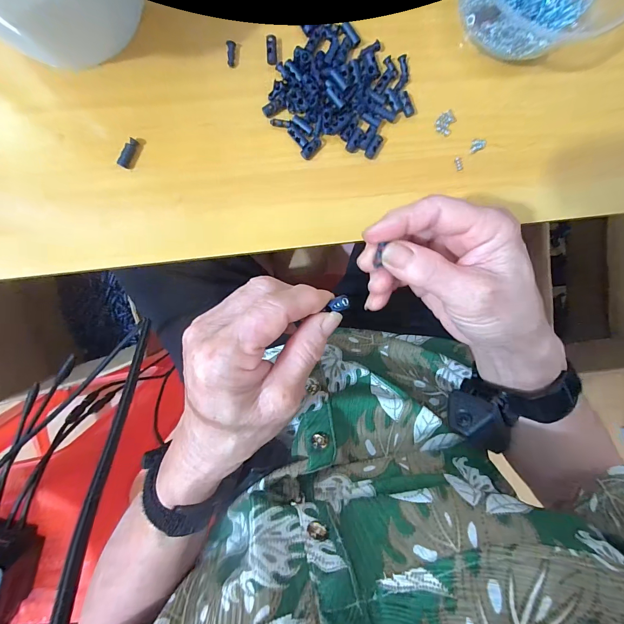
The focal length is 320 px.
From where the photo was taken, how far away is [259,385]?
16.5 cm

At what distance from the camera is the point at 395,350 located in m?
0.324

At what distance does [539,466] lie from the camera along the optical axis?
0.269 meters

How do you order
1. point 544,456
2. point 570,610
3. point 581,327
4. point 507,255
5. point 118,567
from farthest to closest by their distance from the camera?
point 581,327 > point 544,456 > point 118,567 > point 507,255 > point 570,610

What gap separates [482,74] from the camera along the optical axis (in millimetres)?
274

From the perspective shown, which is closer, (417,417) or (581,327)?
(417,417)

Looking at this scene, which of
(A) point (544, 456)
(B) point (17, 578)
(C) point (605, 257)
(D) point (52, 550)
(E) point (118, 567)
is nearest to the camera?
(E) point (118, 567)

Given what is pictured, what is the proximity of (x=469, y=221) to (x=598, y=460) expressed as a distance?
0.217 m

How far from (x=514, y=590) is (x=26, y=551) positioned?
0.394 metres

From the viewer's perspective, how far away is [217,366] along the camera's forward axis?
0.149m

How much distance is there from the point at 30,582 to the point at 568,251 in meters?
1.049

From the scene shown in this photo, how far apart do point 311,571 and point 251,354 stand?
12.2 centimetres

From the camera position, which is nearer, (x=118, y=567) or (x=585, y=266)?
(x=118, y=567)

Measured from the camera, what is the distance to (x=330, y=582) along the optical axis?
0.542 feet

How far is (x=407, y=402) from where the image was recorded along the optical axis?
0.909 ft

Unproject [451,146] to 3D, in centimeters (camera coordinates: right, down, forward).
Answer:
(11.9, -14.0, 27.2)

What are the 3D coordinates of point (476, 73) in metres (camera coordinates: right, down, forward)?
(0.141, -0.204, 0.274)

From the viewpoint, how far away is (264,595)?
157 millimetres

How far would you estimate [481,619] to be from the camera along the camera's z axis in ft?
0.454

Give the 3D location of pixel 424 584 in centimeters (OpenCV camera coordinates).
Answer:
(5.5, 13.3, 15.7)

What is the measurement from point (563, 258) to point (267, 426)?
34.78 inches

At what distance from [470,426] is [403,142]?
0.762 feet
